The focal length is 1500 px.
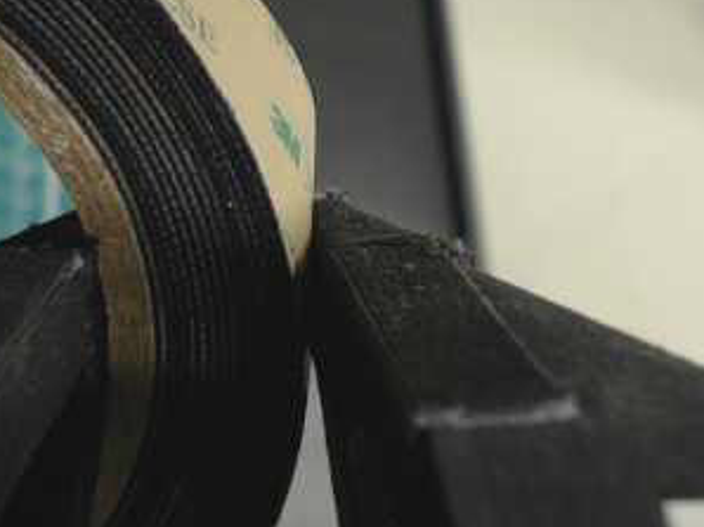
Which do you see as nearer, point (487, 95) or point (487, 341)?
point (487, 341)

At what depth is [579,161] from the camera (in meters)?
1.62

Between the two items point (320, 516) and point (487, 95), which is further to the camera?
point (487, 95)

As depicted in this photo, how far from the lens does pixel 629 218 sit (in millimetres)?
1622

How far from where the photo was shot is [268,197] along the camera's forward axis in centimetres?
13.1

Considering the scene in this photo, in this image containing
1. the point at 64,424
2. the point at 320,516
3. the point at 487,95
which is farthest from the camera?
the point at 487,95

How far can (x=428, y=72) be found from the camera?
49.1cm

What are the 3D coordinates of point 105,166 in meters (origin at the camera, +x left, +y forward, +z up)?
(0.021, 0.129, 0.008)

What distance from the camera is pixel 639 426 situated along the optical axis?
9.5 cm

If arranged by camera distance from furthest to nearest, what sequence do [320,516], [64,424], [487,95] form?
1. [487,95]
2. [320,516]
3. [64,424]

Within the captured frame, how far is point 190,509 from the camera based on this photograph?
0.14 meters

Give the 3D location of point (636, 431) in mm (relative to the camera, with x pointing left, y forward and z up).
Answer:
(-17, 94, -10)

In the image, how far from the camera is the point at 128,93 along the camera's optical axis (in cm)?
12.7

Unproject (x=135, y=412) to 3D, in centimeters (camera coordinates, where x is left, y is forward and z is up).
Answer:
(2.0, 13.9, -1.4)

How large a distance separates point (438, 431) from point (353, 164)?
370 mm

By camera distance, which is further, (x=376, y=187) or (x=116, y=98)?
(x=376, y=187)

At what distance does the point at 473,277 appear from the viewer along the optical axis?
5.03 inches

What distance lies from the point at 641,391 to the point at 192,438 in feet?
0.17

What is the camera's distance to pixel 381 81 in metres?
0.48
